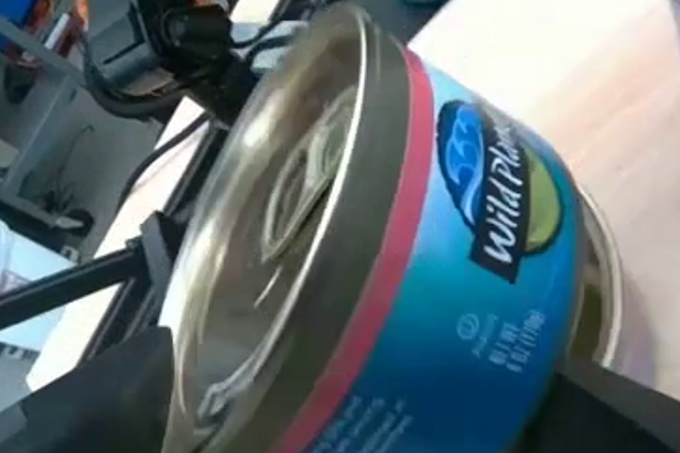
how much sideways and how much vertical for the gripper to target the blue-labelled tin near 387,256 Move the gripper 0.00 meters right and 0.03 meters up.
